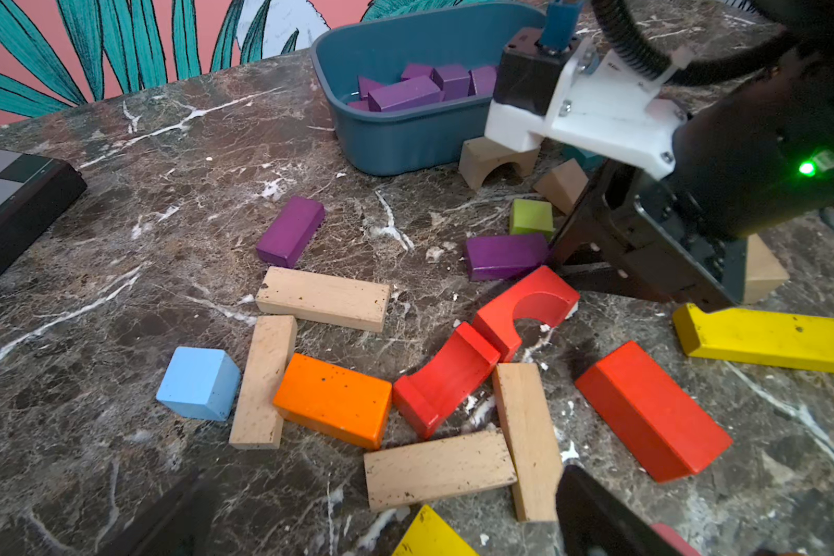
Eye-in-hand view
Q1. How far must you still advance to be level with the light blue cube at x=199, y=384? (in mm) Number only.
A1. 85

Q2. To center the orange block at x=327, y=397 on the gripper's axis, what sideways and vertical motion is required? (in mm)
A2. 29 left; 46 down

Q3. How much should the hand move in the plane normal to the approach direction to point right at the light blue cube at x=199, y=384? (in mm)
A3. 100 left; 43 down

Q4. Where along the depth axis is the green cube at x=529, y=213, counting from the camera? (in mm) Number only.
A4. 275

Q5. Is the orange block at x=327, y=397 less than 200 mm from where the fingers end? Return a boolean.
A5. True

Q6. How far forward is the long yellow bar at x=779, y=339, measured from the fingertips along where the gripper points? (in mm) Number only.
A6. 112

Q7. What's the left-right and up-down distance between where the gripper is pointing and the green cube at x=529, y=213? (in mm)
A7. 115 right; 11 up

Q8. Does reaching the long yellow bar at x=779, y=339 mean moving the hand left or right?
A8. right

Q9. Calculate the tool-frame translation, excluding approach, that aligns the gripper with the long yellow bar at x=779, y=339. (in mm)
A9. 240 right; 35 down

